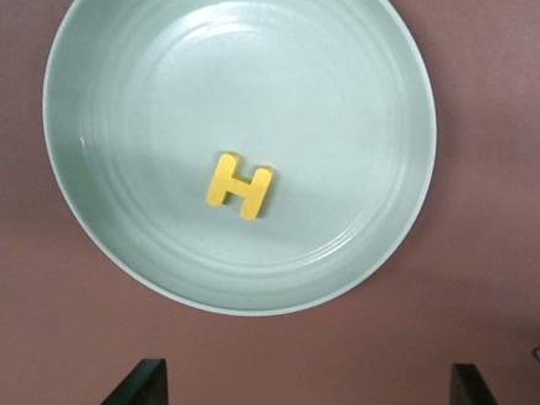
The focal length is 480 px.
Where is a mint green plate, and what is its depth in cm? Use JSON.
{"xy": [225, 37], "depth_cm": 24.9}
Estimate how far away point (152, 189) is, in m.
0.275
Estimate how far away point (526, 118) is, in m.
0.260
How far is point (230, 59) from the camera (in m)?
0.253
